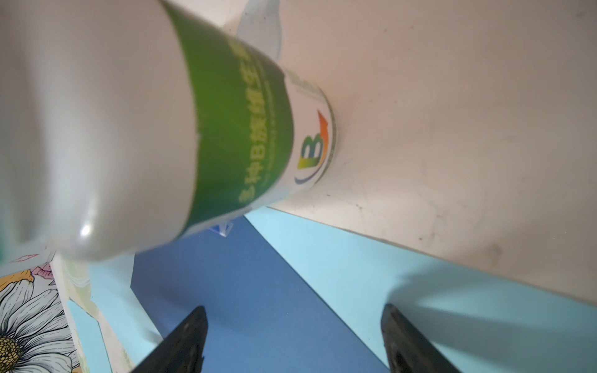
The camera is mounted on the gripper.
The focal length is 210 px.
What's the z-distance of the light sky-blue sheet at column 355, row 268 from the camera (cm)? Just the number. 10.5
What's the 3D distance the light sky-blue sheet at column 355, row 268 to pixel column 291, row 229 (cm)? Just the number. 4.0
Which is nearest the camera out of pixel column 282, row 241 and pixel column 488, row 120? pixel column 488, row 120
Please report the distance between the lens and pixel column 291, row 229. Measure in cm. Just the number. 12.2
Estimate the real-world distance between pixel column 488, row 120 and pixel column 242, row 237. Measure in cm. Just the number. 13.7
